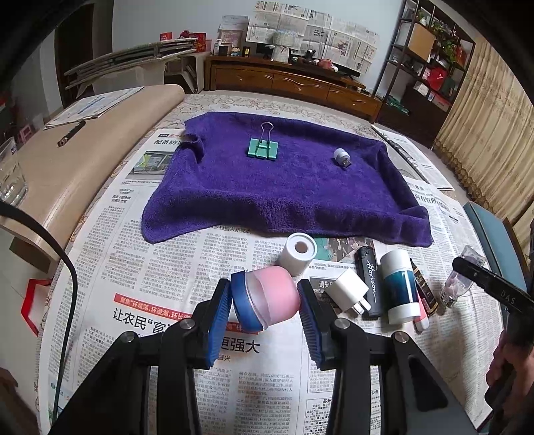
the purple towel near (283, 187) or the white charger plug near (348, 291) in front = The white charger plug
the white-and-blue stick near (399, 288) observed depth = 163 millimeters
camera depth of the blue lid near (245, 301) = 100 millimeters
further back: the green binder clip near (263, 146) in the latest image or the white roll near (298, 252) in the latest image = The green binder clip
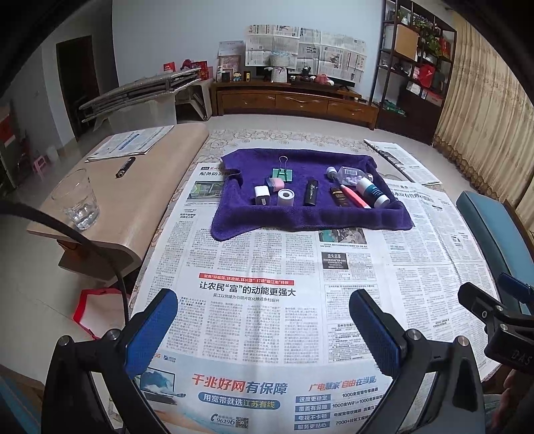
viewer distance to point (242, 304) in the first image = 99 millimeters
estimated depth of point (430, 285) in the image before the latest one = 203 millimeters
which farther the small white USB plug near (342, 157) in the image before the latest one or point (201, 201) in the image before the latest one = The small white USB plug near (342, 157) in the image before the latest one
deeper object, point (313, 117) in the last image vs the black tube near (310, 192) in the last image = Point (313, 117) in the last image
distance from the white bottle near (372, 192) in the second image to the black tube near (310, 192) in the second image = 129 millimeters
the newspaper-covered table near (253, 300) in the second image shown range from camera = 259 millimeters
